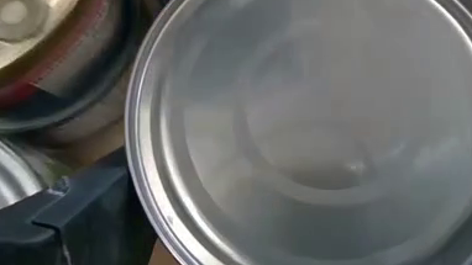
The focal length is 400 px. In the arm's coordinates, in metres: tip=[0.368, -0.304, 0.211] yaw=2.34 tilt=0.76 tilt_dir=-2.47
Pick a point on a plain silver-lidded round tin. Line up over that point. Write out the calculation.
Plain silver-lidded round tin: at (328, 112)
Going straight down, the gripper lands at: (329, 151)
Gap right in the picture ≈ -0.006 m
Gap up in the picture ≈ 0.001 m
Picture right, in the arm's axes = (cos(yaw), sin(yaw)) = (cos(2.34), sin(2.34)) = (-0.696, 0.718)
Picture up, in the arm's axes = (-sin(yaw), cos(yaw)) = (-0.718, -0.696)
Move = gap right × picture right + gap up × picture up = -0.006 × (-0.696, 0.718) + 0.001 × (-0.718, -0.696) = (0.003, -0.005) m
Goal = tip + move = (0.368, -0.304) + (0.003, -0.005) = (0.371, -0.309) m
Distance to move = √(0.003² + (-0.005)²) = 0.006 m
Lined up before the move (within 0.02 m)? 0.006 < 0.02, so yes
